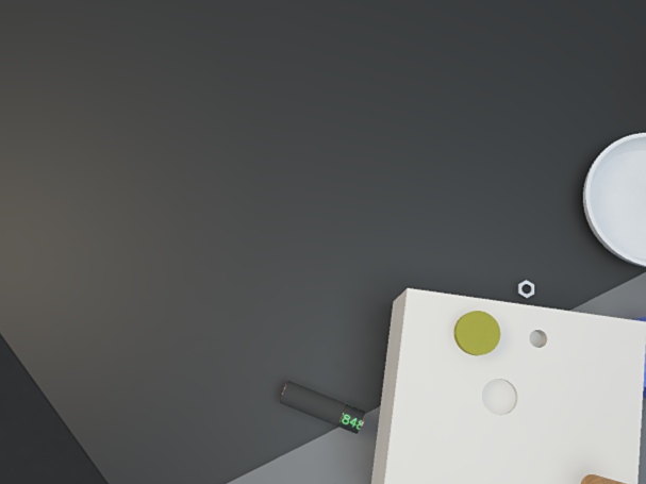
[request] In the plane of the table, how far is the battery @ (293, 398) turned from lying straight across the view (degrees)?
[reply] 21
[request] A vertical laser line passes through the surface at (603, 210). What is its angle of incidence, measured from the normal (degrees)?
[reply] 0
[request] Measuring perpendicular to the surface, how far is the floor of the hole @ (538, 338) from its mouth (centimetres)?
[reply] 1
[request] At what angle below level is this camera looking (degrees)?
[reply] 78
